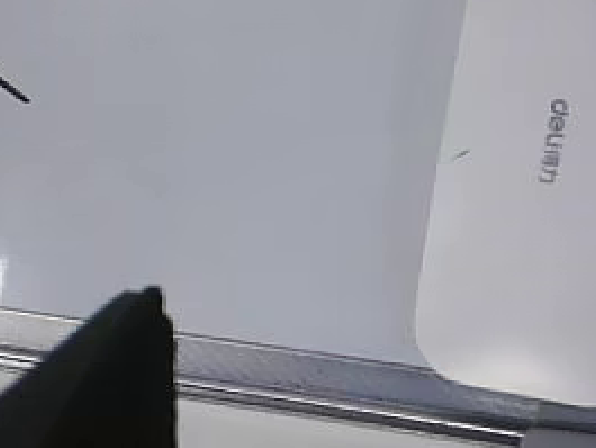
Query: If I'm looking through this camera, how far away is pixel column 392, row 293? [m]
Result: 0.322 meters
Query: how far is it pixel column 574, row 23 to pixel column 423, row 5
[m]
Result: 0.058 meters
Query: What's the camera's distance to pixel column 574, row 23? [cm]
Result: 28.5 centimeters
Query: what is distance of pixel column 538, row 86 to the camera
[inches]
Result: 11.2 inches
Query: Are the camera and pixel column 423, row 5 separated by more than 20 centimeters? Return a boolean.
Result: True
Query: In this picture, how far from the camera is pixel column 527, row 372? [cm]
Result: 28.2 centimeters
